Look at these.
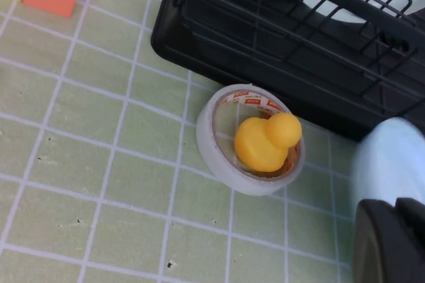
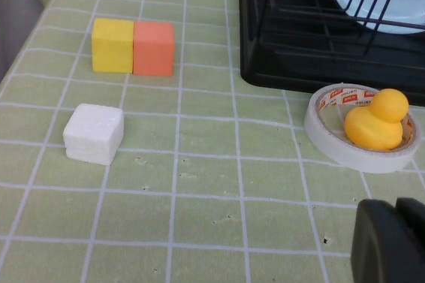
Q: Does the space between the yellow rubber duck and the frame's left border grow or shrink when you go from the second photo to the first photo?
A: shrink
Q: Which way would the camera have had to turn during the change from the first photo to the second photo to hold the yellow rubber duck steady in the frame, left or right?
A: right
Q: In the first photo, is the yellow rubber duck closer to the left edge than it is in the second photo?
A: yes
